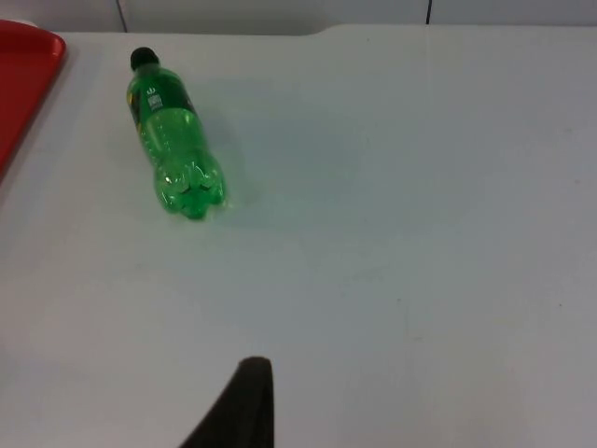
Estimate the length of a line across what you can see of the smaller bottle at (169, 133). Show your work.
Real span ≈ 5.9 cm
Edge pixels: (142, 145), (200, 121)
Span in pixels = √((200 - 142)² + (145 - 121)²) = 63 px
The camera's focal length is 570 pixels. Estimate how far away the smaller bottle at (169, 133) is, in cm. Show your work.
Distance = focal length · real span / span in pixels = 570 · 5.9 / 63 = 53.4 cm
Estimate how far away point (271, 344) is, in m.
0.44
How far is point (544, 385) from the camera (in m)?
0.42
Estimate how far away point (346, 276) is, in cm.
48.3
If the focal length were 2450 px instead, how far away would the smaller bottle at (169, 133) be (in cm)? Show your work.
Distance = focal length · real span / span in pixels = 2450 · 5.9 / 63 = 229.4 cm
